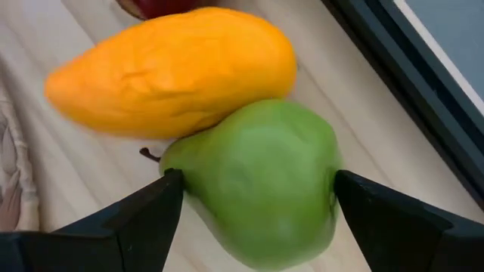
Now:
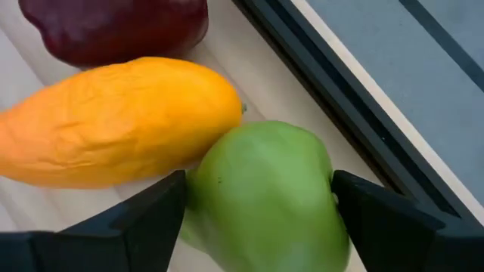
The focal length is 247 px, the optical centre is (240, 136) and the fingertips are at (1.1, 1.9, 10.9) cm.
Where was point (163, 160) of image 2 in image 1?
[222, 113]
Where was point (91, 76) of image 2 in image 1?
[156, 25]
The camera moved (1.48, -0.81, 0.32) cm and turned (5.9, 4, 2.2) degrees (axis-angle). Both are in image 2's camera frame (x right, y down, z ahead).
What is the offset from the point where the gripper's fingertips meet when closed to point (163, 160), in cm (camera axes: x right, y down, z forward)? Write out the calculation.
Same point in image 1: (222, 113)
Lens distortion: small
Corrected for the turn = (222, 113) rotated by (-5.9, -4, -2.2) degrees = (204, 139)
Shift in x = 204 − 163 = 41 px
Pixels from centre = 204 − 240 = -36 px
Depth = (focal length × move right − pixels from centre × move ahead) / shift = (247 × 1.48 − (-36) × 0.32) / 41 = (365.56 − (-11.52)) / 41 = 377.08 / 41 = 9.2 cm
Right of the camera = (x − centre x) × depth / focal length = (163 − 240) × 9.2 / 247 = -2.9 cm
Down from the camera = (y − centre y) × depth / focal length = (160 − 136) × 9.2 / 247 = 0.9 cm
Offset = (right, down, depth) − fingertips = (-2.9, 0.9, 9.2) − (1.1, 1.9, 10.9) = (-4.0, -1.0, -1.7) cm
Between the fingers? maybe
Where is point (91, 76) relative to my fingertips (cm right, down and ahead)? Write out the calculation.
Same point in image 1: (156, 25)
Lens distortion: small
Corrected for the turn = (156, 25) rotated by (-5.9, -4, -2.2) degrees = (136, 55)
Shift in x = 136 − 91 = 45 px
Pixels from centre = 136 − 240 = -104 px
Depth = (focal length × move right − pixels from centre × move ahead) / shift = (247 × 1.48 − (-104) × 0.32) / 45 = (365.56 − (-33.28)) / 45 = 398.84 / 45 = 8.9 cm
Right of the camera = (x − centre x) × depth / focal length = (91 − 240) × 8.9 / 247 = -5.4 cm
Down from the camera = (y − centre y) × depth / focal length = (76 − 136) × 8.9 / 247 = -2.2 cm
Offset = (right, down, depth) − fingertips = (-5.4, -2.2, 8.9) − (1.1, 1.9, 10.9) = (-6.5, -4.1, -2.0) cm
Between the fingers? no
